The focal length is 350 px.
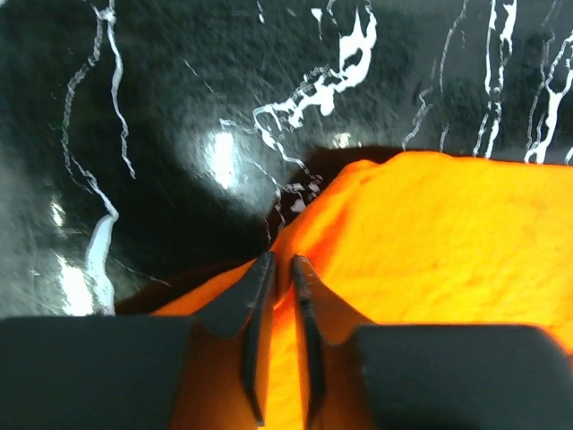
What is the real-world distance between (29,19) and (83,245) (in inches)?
2.71

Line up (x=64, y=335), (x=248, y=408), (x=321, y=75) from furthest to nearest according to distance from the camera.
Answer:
1. (x=321, y=75)
2. (x=248, y=408)
3. (x=64, y=335)

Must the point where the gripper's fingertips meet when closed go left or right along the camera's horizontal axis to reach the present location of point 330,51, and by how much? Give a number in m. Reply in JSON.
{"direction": "right", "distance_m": 0.019}

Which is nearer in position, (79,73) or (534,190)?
(79,73)

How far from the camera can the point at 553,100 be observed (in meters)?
0.207

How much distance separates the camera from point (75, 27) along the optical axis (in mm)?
99

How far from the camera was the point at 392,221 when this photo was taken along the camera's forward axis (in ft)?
0.582

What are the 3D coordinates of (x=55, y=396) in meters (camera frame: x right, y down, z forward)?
(-0.020, 0.015, 0.029)

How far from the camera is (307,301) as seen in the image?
0.307ft

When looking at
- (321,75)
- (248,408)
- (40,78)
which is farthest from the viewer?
(321,75)

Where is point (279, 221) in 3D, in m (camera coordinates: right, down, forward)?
(-0.003, 0.001, 0.152)

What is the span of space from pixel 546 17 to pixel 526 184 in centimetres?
9.2

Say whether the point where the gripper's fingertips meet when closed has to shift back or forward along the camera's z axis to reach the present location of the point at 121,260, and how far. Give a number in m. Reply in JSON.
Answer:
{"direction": "back", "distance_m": 0.022}

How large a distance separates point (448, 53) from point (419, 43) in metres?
0.019

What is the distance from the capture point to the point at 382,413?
0.032m

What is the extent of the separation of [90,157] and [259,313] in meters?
0.075

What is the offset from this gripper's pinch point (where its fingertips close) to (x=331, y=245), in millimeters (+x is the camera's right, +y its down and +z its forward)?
(22, -7, 13)

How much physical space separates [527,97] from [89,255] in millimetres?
233

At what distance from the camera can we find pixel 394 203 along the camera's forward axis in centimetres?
17.4

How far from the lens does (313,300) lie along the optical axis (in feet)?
0.305

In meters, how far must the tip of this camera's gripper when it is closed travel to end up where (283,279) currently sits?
0.007

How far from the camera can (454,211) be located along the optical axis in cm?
19.6

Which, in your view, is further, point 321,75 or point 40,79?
point 321,75

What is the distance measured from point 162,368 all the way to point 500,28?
0.209 m

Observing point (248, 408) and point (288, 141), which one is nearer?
point (248, 408)

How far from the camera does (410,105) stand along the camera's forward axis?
161 millimetres

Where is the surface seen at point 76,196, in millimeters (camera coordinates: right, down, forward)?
(-70, -7, 114)
